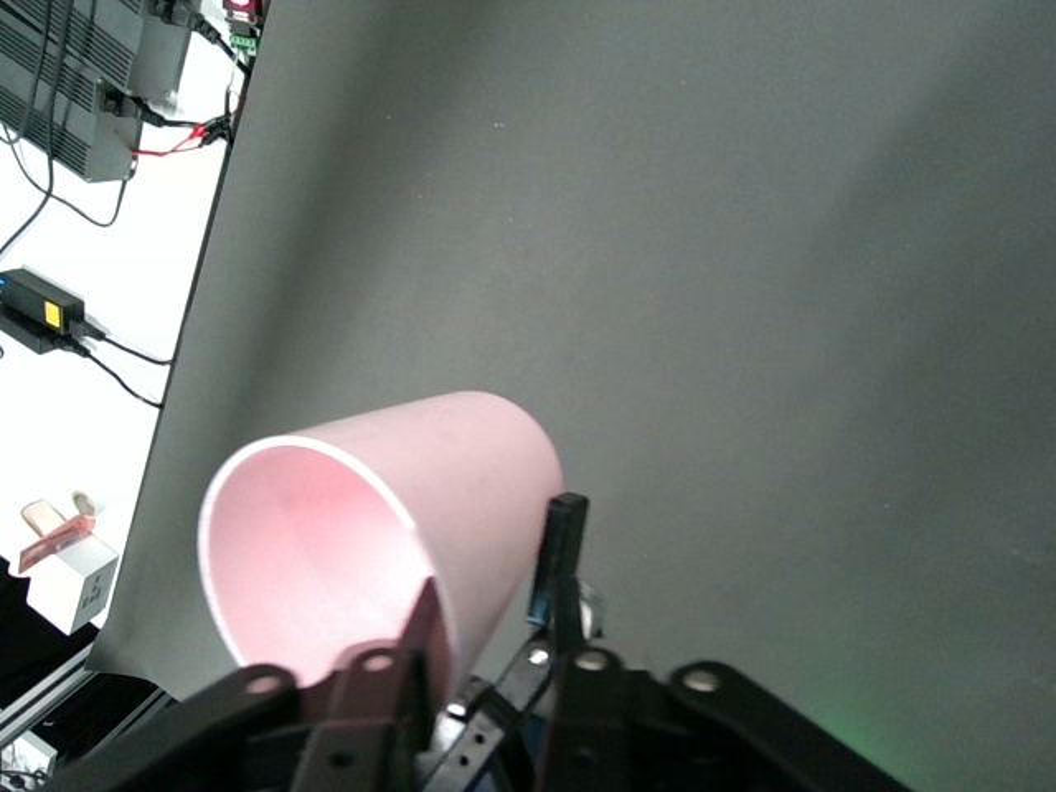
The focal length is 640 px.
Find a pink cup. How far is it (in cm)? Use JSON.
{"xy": [327, 523], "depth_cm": 19.8}
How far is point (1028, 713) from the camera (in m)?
0.610
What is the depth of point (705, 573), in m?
0.659
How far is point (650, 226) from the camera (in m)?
0.547
